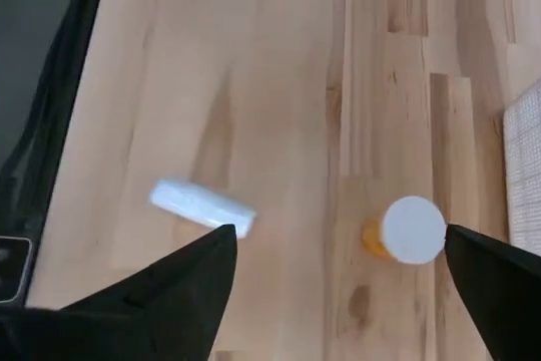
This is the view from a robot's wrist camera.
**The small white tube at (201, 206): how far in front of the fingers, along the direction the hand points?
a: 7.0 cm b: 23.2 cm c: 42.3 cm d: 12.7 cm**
d

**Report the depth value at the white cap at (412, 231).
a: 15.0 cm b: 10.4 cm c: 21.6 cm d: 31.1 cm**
c

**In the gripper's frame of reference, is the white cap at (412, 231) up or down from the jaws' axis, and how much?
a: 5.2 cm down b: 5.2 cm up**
a

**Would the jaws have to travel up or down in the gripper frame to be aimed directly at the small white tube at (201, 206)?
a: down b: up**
a

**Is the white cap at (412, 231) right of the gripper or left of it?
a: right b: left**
a

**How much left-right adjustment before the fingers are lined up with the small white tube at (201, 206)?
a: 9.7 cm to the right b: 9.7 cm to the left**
b

